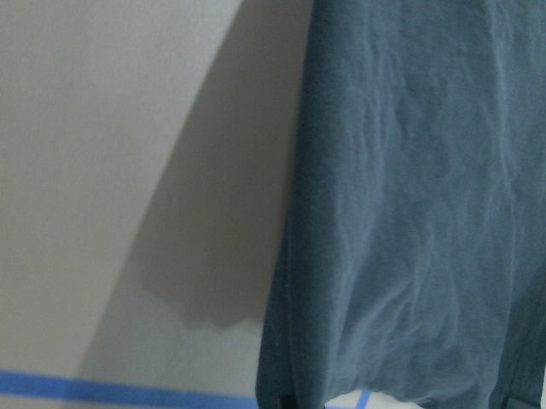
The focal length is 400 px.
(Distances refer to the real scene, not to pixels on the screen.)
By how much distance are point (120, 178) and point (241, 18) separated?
0.084m

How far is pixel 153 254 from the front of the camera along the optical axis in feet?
0.547

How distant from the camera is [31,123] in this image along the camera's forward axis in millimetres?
136

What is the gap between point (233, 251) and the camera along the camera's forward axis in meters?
0.187

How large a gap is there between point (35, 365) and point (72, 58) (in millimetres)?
115

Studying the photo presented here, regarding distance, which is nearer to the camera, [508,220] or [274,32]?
[274,32]

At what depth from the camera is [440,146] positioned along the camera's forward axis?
252 mm

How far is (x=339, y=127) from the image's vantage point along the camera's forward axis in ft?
0.563

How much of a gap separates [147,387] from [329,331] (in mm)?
86

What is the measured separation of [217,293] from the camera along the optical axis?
18.6 cm

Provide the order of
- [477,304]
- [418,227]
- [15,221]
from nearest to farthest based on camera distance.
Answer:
[15,221], [418,227], [477,304]

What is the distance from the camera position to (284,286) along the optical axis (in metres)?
0.161

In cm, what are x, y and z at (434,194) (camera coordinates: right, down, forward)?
(10.3, -0.8, 25.4)

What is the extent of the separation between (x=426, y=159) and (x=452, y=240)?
2.63 inches

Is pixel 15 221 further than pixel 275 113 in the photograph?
No

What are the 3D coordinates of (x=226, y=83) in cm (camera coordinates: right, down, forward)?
(-2.0, -5.3, 17.0)

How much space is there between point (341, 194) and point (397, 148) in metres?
0.079

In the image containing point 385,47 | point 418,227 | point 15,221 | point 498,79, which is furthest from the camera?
point 498,79

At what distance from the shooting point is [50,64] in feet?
0.444

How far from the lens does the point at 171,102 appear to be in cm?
15.9

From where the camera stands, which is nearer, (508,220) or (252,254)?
(252,254)

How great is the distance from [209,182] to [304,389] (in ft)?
0.304

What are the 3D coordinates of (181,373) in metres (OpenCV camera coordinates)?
(-0.043, 0.078, 0.184)
